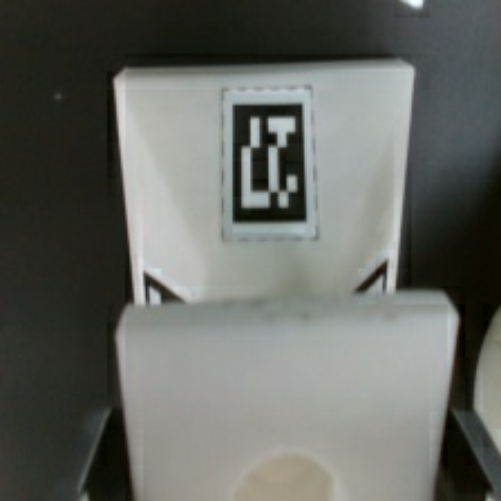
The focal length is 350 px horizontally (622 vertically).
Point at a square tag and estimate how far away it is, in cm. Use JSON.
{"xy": [269, 177], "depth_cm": 9.5}
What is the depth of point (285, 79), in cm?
9.7
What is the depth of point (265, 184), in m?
0.095
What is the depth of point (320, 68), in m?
0.098
